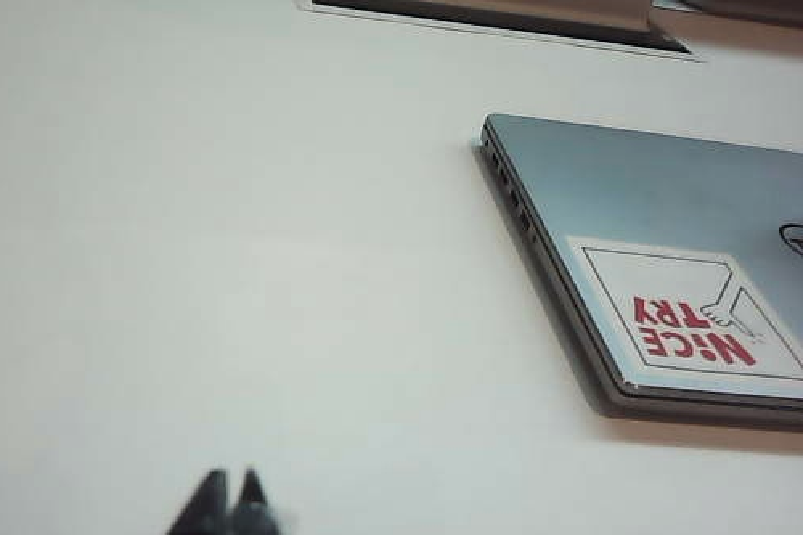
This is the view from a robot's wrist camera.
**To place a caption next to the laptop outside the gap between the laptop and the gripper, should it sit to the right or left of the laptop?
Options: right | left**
right

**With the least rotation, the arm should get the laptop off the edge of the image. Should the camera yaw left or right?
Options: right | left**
left

